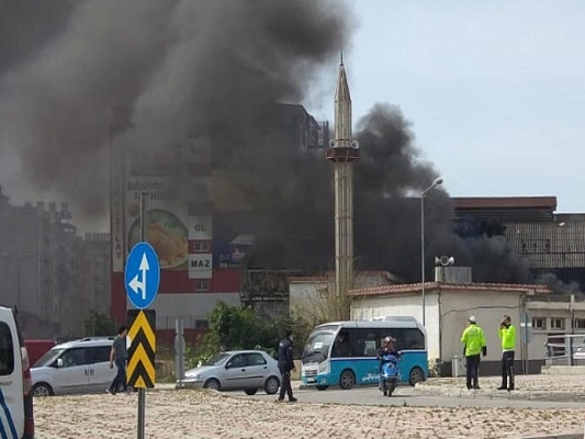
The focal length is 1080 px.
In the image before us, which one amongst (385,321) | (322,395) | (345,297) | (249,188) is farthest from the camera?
(249,188)

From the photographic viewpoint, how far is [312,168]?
2733 inches

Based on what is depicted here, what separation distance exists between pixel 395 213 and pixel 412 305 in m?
29.9

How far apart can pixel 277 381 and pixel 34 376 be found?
7.01m

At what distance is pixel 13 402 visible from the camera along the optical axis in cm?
897

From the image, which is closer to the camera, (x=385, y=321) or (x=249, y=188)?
(x=385, y=321)

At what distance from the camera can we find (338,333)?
31003mm

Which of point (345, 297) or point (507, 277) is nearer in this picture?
point (345, 297)

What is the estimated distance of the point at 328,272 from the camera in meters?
59.1

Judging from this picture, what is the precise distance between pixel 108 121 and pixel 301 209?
14.2 meters

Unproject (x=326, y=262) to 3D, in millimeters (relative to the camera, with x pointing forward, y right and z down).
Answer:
(67730, 2131, 2714)

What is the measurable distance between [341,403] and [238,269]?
157 feet

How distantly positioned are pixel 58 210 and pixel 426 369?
105ft

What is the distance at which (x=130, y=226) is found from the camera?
6787 centimetres

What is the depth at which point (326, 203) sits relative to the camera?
225 ft

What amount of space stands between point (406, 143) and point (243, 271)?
13.4 meters

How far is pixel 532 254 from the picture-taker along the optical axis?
2985 inches

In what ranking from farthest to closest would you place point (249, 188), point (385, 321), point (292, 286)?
1. point (249, 188)
2. point (292, 286)
3. point (385, 321)

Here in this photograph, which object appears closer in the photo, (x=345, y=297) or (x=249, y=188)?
(x=345, y=297)

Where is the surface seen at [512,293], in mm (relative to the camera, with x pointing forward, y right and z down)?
(38290, 7785, 2627)

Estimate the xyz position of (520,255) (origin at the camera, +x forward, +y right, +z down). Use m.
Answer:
(74.89, 15.84, 2.47)

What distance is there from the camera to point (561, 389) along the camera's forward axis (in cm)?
2177

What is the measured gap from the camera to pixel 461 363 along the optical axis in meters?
35.9
